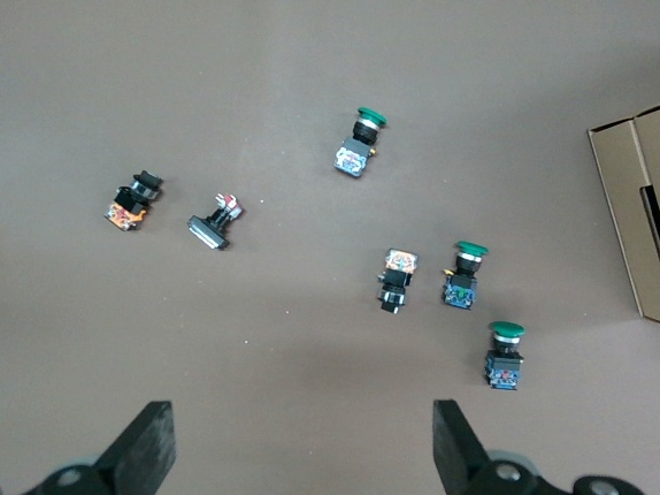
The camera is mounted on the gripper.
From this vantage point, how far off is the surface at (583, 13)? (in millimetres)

522

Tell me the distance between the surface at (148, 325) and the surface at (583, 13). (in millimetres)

660

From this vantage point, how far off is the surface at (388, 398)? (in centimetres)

56.8

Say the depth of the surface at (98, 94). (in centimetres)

56.9

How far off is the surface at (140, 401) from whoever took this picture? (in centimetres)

59.2

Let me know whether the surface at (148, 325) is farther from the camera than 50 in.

nope

